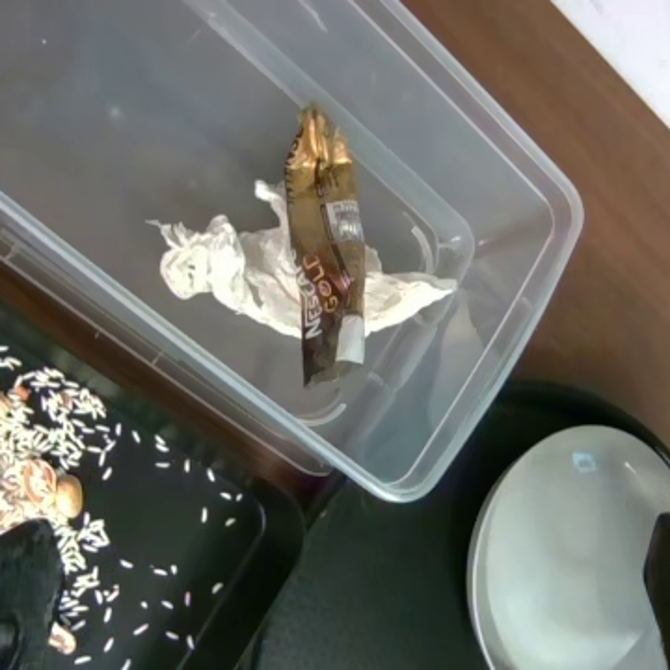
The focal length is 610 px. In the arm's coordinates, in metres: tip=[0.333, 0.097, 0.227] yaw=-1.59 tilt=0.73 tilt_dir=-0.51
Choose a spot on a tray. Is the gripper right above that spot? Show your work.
Tray: pixel (168, 505)
Spot straight below the gripper: (178, 474)
Offset right in the picture ≈ -0.004 m
Offset up in the picture ≈ -0.015 m
Picture right, in the arm's axes = (cos(yaw), sin(yaw)) = (cos(-1.59), sin(-1.59)) = (-0.019, -1.000)
Picture up, in the arm's axes = (-sin(yaw), cos(yaw)) = (1.000, -0.019)
Move = offset right · picture right + offset up · picture up = -0.004 · (-0.019, -1.000) + (-0.015) · (1.000, -0.019) = (-0.015, 0.004) m
Target = tip + move = (0.333, 0.097) + (-0.015, 0.004) = (0.318, 0.101) m
Distance to move = √((-0.015)² + 0.004²) = 0.016 m
Lined up (within 0.02 m)? 0.016 < 0.02, so yes
